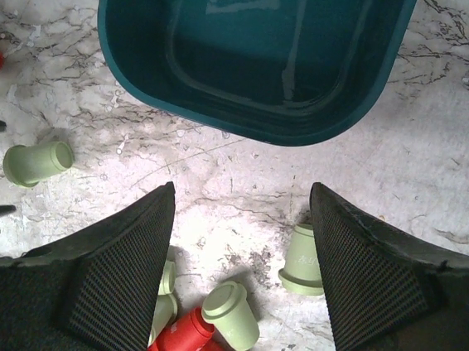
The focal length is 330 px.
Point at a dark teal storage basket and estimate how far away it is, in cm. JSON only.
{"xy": [268, 48], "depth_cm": 22.9}
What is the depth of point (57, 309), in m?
0.06
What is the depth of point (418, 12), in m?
0.21
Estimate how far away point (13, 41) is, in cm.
27.7
